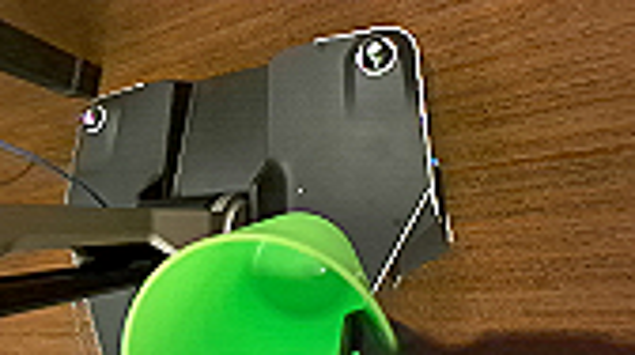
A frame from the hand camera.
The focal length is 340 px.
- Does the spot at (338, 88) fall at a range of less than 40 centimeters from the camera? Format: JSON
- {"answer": false}
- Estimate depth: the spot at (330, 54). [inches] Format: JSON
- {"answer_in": 20.2}
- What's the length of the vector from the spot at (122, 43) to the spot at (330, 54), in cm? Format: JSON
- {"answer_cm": 70.4}
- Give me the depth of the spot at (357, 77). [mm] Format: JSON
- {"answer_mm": 487}
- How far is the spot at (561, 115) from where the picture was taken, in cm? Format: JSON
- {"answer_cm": 57.8}
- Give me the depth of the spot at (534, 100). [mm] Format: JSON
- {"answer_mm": 577}
